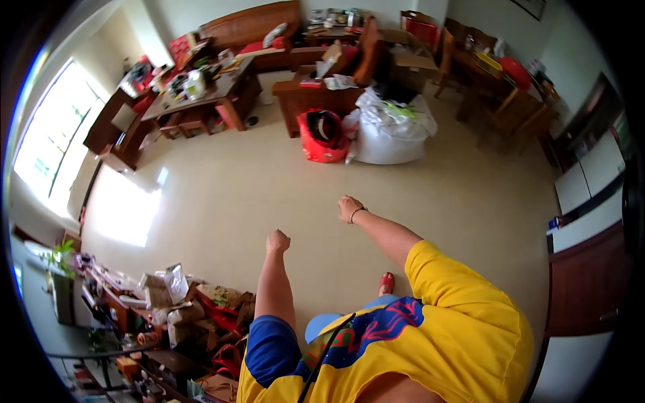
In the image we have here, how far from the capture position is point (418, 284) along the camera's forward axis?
0.30 metres

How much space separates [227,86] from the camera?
1.85m

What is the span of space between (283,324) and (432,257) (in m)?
0.28

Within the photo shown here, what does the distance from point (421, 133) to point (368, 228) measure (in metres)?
1.03

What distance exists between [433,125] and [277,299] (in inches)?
55.19

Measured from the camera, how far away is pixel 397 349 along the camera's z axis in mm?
208

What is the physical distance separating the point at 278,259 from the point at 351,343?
0.930ft

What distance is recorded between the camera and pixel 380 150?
1.36m

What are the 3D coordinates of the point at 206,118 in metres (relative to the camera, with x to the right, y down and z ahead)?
(-1.307, -0.962, 1.872)

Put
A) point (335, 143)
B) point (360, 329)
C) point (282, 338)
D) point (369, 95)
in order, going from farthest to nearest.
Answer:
1. point (335, 143)
2. point (369, 95)
3. point (360, 329)
4. point (282, 338)

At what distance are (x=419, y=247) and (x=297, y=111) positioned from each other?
1.43m

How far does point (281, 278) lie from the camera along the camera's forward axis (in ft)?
1.41

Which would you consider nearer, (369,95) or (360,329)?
(360,329)

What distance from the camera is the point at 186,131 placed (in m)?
1.99

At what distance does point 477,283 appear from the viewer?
217mm

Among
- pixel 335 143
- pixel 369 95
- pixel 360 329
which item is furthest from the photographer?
pixel 335 143

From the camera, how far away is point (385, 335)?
0.840 ft

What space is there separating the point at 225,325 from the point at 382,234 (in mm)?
1132

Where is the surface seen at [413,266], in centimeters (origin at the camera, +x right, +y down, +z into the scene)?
(16.3, 11.4, 34.1)

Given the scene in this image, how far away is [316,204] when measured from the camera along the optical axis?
5.331ft

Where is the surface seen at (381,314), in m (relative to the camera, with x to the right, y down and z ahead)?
(0.109, 0.209, 0.342)

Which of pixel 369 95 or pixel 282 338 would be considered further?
pixel 369 95
